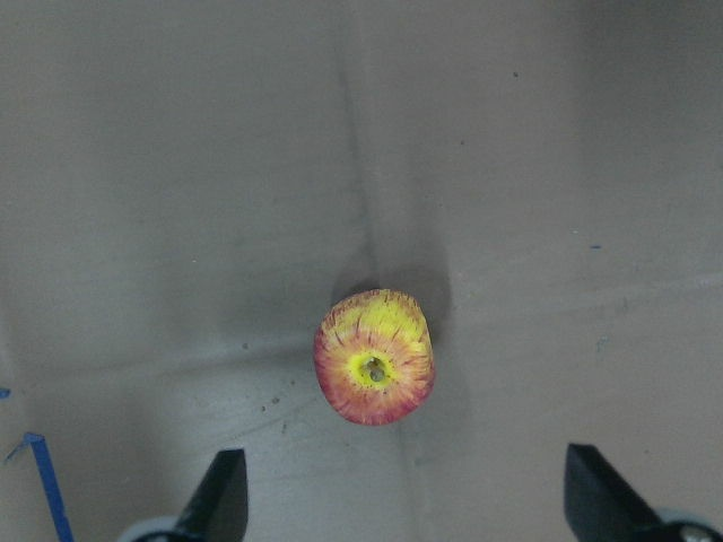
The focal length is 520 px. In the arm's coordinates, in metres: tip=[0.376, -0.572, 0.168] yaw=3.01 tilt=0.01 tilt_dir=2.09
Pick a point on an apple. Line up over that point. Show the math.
Apple: at (373, 347)
Going straight down, the gripper lands at: (388, 367)
Gap right in the image ≈ -0.007 m
Gap up in the image ≈ 0.010 m
Image right, in the arm's axes = (cos(yaw), sin(yaw)) = (cos(3.01), sin(3.01)) = (-0.991, 0.131)
Image up, in the arm's axes = (-sin(yaw), cos(yaw)) = (-0.131, -0.991)
Move = gap right × image right + gap up × image up = -0.007 × (-0.991, 0.131) + 0.010 × (-0.131, -0.991) = (0.006, -0.011) m
New position = tip + move = (0.376, -0.572) + (0.006, -0.011) = (0.382, -0.583) m
Length of the move = √(0.006² + (-0.011)²) = 0.013 m
Lined up already (within 0.02 m)? 0.013 < 0.02, so yes
